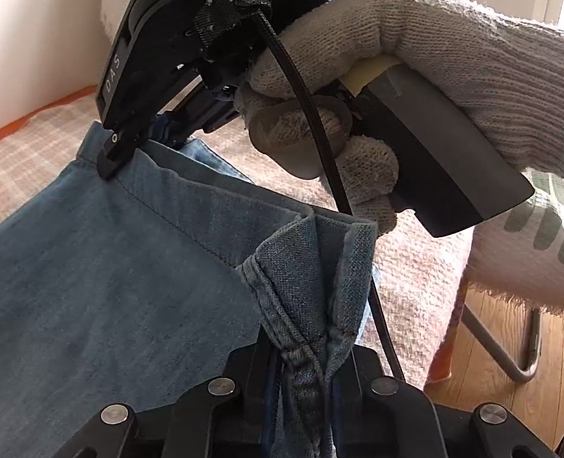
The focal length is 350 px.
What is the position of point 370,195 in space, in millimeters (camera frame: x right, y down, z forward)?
(33, -13, 129)

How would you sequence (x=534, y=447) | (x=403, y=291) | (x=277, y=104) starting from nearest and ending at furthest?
(x=534, y=447), (x=277, y=104), (x=403, y=291)

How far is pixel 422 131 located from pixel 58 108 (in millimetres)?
549

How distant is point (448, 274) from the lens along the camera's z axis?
0.833ft

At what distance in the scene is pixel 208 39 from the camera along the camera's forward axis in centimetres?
11.5

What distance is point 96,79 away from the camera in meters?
0.586

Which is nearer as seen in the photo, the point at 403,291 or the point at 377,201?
the point at 377,201

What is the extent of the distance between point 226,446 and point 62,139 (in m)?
0.461

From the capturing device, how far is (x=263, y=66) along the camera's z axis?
12.0 centimetres

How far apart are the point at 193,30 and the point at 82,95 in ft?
1.830

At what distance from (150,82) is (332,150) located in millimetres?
85

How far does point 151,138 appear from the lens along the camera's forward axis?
21.0 cm

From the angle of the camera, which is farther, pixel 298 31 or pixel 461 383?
pixel 461 383

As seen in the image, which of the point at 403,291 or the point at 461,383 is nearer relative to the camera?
the point at 403,291

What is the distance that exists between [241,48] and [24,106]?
0.589 m

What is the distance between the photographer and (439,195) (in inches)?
4.61

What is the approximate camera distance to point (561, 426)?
512 millimetres

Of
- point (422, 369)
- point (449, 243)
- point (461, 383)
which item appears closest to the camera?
point (422, 369)

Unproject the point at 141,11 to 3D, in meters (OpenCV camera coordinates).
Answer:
(-0.056, -0.083, 0.108)

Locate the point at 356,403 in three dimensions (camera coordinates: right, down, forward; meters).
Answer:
(0.016, 0.040, 0.072)

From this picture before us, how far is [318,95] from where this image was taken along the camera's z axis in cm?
12.6

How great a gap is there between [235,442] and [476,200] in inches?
4.18

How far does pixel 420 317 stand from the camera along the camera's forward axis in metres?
0.221
